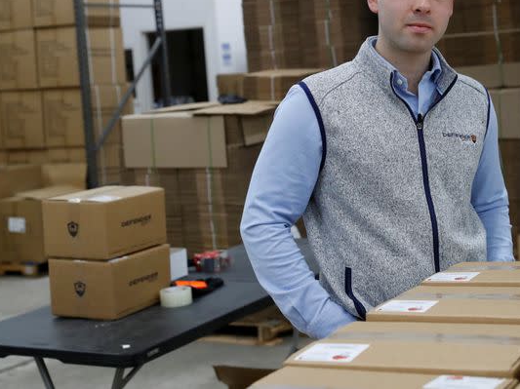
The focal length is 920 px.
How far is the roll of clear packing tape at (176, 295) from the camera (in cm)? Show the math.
Edges: (159, 296), (192, 296)
Actual size ≈ 12.8 cm
Size in pixels = 192 - 159 = 33 px
Distance from the camera = focal length · actual size / size in pixels = 920 · 12.8 / 33 = 356.8 cm
